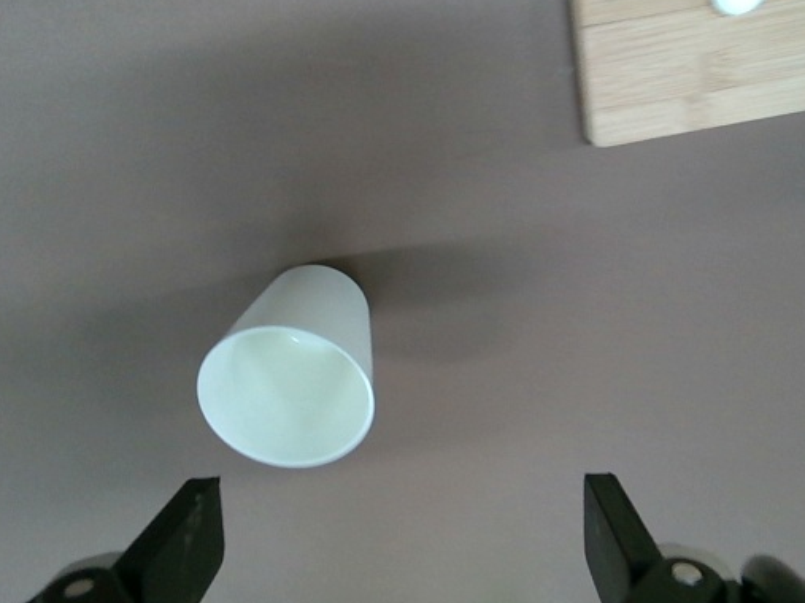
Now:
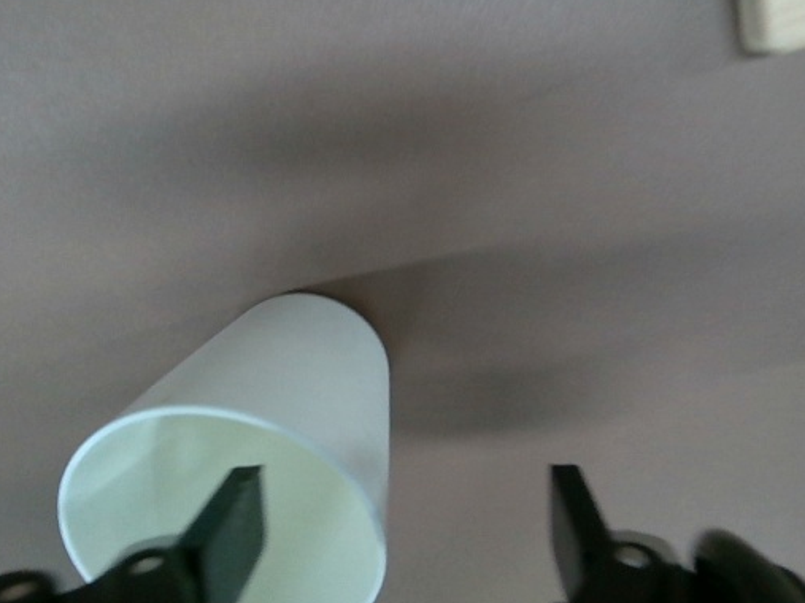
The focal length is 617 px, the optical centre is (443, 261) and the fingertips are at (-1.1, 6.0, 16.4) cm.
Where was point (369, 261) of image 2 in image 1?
[360, 245]
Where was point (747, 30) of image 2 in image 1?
[586, 131]
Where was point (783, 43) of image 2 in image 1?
[603, 143]
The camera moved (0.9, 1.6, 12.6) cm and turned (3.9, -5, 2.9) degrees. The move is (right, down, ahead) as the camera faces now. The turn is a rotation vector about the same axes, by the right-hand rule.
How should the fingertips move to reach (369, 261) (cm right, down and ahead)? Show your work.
Match in image 1: (360, 245)
Lens distortion: small
Without the rotation = (360, 245) rotated by (-3.9, 5, -2.9) degrees = (415, 290)
Shift in x = 415 − 369 = 46 px
Pixels from centre = 415 − 443 = -28 px
Depth = (focal length × move right − pixels from centre × move ahead) / shift = (617 × 0.9 − (-28) × 12.6) / 46 = (555.3 − (-352.8)) / 46 = 908.1 / 46 = 19.7 cm
Right of the camera = (x − centre x) × depth / focal length = (369 − 443) × 19.7 / 617 = -2.4 cm
Down from the camera = (y − centre y) × depth / focal length = (261 − 261) × 19.7 / 617 = 0.0 cm
From the fingertips = (right, down, depth) − fingertips = (-2.4, 0.0, 19.7) − (-1.1, 6.0, 16.4) = (-1.3, -6.0, 3.3) cm
Would closing now pinch that exact spot? no
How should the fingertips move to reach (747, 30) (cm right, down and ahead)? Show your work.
Match in image 1: (586, 131)
Lens distortion: small
Without the rotation = (586, 131) rotated by (-3.9, 5, -2.9) degrees = (636, 163)
Shift in y = 163 − 30 = 133 px
Pixels from centre = 163 − 261 = -98 px
Depth = (focal length × move down − pixels from centre × move ahead) / shift = (617 × 1.6 − (-98) × 12.6) / 133 = (987.2 − (-1234.8)) / 133 = 2222 / 133 = 16.7 cm
Right of the camera = (x − centre x) × depth / focal length = (747 − 443) × 16.7 / 617 = 8.2 cm
Down from the camera = (y − centre y) × depth / focal length = (30 − 261) × 16.7 / 617 = -6.3 cm
From the fingertips = (right, down, depth) − fingertips = (8.2, -6.3, 16.7) − (-1.1, 6.0, 16.4) = (9.3, -12.3, 0.3) cm
Would closing now pinch that exact spot? no
